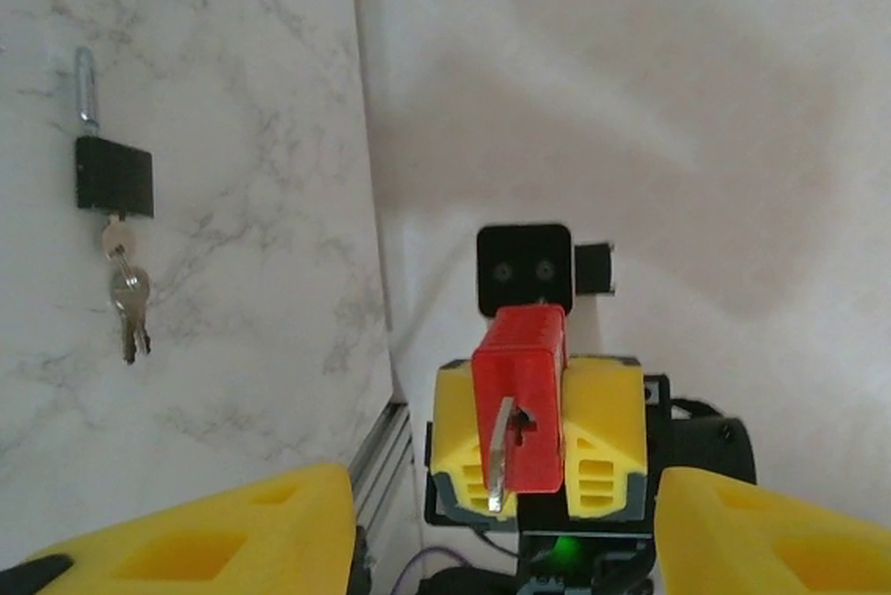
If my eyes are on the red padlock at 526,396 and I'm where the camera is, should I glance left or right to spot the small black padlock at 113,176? left
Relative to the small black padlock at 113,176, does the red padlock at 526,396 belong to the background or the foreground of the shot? the foreground
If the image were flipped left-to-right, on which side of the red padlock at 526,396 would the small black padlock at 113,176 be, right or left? right
